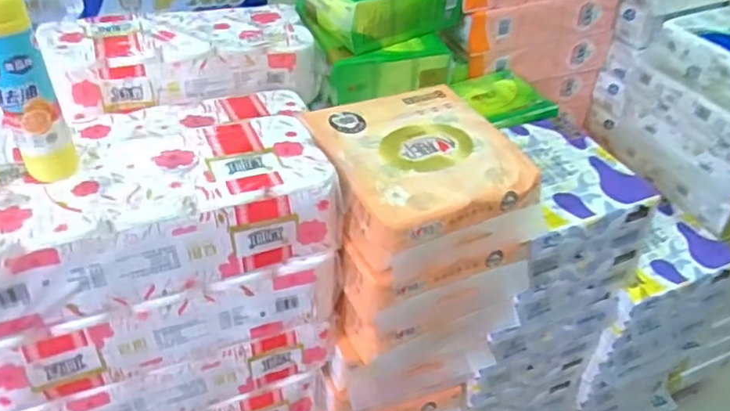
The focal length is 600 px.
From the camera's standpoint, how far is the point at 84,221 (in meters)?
0.662

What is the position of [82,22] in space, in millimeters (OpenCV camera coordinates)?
(-466, -302, 1026)

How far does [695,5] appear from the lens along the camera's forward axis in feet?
4.014

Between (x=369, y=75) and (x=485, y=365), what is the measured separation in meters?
0.542

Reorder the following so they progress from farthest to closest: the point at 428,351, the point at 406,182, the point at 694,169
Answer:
the point at 694,169 → the point at 428,351 → the point at 406,182

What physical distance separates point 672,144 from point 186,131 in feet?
3.215

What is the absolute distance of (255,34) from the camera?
3.357 feet

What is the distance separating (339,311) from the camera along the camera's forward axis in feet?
2.934

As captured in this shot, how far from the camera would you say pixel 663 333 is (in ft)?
3.763

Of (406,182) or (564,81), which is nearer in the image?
(406,182)

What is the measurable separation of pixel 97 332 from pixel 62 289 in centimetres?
7.9

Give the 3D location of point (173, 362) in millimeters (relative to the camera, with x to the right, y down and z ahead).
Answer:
(-251, 206, 794)

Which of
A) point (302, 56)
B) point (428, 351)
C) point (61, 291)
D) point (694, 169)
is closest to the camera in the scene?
point (61, 291)

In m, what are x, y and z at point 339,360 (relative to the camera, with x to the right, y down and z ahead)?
(-0.039, 0.239, 0.922)

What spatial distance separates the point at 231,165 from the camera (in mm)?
747

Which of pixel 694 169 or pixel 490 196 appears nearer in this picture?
pixel 490 196

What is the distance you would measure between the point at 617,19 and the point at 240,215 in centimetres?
98.6

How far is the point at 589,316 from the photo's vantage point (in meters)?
1.091

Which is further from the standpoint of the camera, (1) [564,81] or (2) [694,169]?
(1) [564,81]

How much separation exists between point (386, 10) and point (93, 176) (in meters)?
0.545

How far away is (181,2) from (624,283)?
95.2 cm

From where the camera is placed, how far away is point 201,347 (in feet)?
2.626

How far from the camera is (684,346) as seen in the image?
4.092ft
